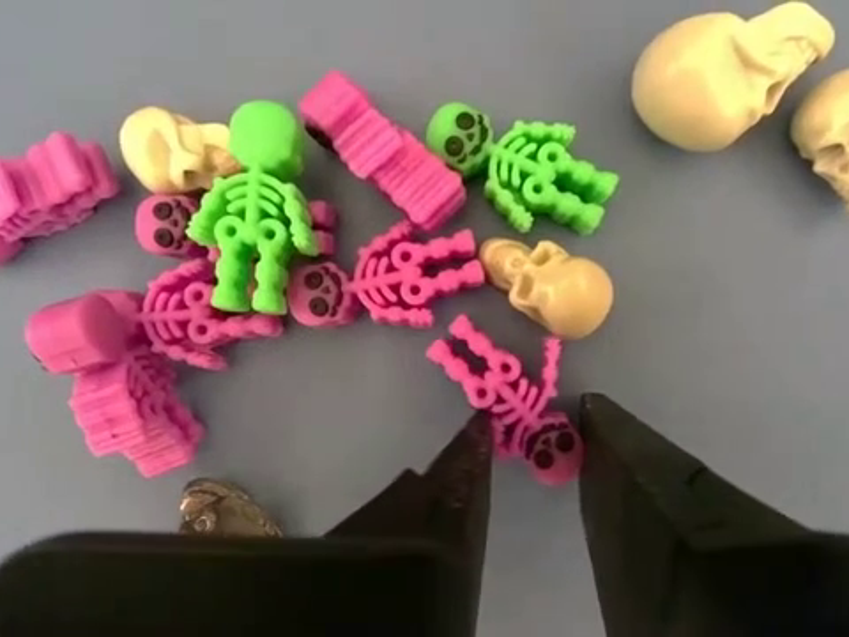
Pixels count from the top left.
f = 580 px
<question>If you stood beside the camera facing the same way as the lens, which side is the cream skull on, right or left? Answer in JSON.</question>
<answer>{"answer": "right"}</answer>
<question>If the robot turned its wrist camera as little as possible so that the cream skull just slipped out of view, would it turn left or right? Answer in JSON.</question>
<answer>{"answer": "left"}</answer>
